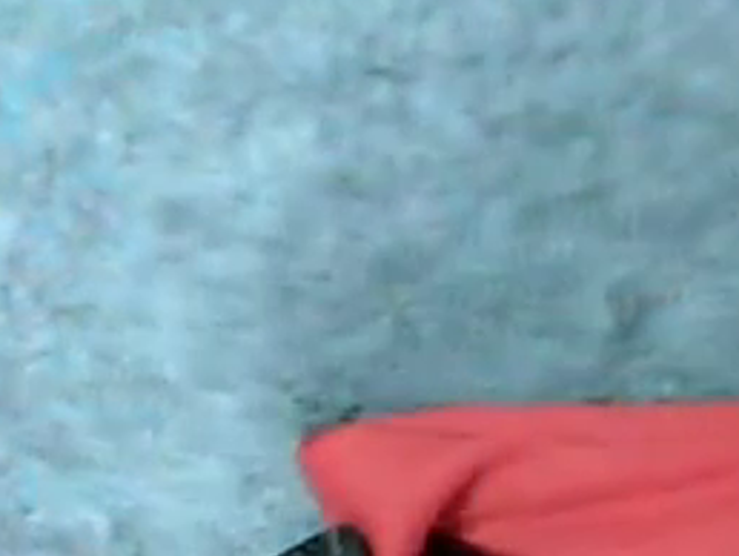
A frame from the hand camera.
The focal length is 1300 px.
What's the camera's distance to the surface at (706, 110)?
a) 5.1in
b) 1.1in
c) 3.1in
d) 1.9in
a) 5.1in
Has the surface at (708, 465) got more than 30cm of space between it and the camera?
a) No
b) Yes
a) No
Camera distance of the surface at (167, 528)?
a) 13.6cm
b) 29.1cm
a) 13.6cm
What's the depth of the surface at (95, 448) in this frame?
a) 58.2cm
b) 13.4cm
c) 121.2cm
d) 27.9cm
b) 13.4cm
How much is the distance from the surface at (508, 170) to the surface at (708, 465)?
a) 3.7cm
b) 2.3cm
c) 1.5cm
a) 3.7cm
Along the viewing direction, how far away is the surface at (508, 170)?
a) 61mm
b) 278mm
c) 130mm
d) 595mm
c) 130mm
